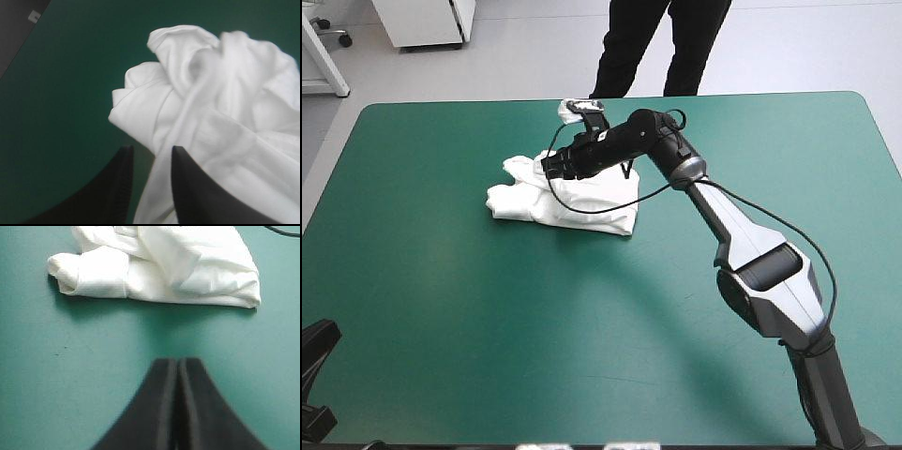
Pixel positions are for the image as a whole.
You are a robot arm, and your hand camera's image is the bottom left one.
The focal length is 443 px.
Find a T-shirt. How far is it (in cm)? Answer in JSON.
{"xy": [189, 265], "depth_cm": 57.4}
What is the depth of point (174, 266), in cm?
58.1
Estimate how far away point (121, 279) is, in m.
0.579
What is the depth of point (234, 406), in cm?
50.8
